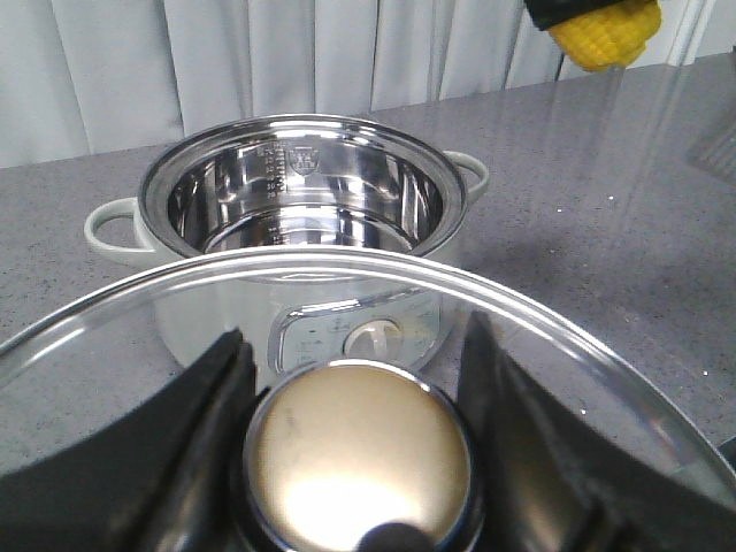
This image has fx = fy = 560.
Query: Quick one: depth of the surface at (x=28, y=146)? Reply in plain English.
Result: 671 mm or so.
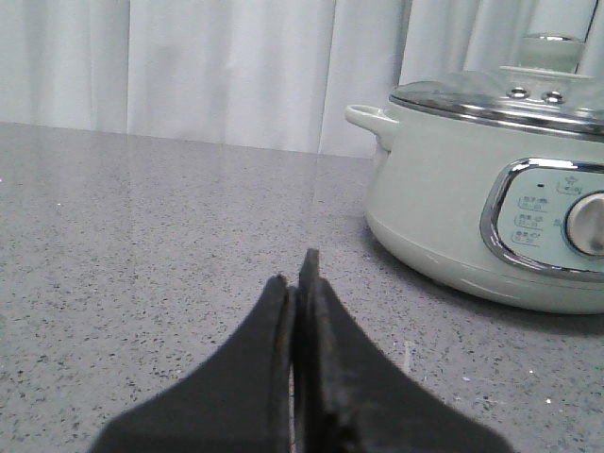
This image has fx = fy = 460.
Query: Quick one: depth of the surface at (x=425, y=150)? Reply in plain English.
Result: 329 mm or so.
